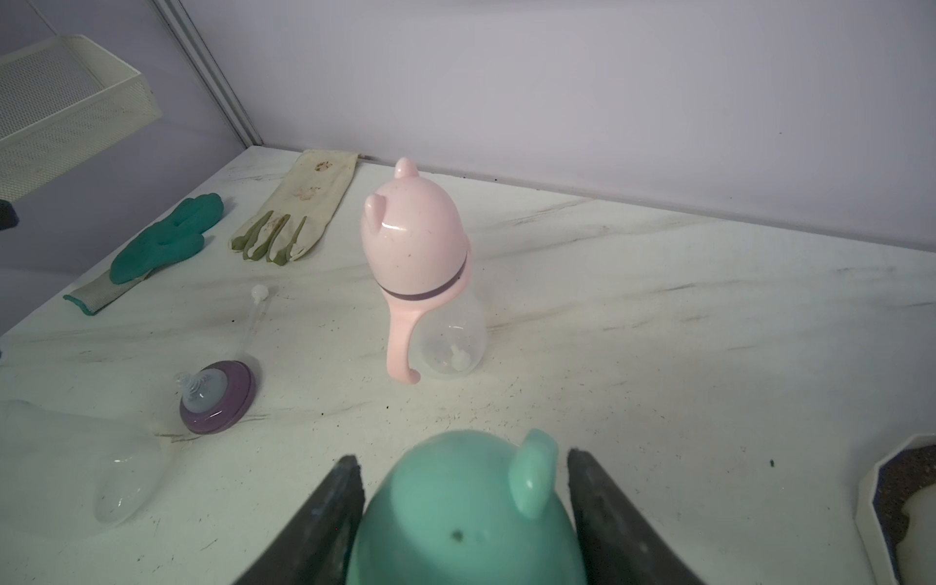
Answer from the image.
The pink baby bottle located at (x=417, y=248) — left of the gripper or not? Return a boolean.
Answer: True
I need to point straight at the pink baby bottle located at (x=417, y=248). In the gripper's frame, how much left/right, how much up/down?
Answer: 2.8 centimetres to the left; 2.1 centimetres up
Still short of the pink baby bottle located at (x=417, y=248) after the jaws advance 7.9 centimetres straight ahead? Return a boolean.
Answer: True
